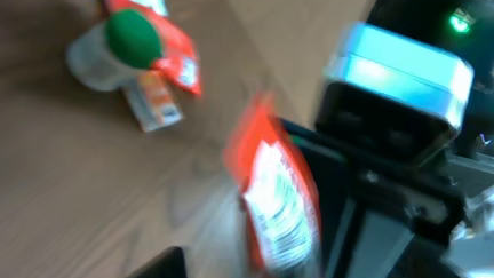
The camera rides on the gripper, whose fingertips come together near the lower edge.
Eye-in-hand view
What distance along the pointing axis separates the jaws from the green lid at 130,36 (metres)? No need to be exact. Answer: approximately 0.33 metres
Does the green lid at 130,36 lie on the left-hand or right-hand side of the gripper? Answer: left
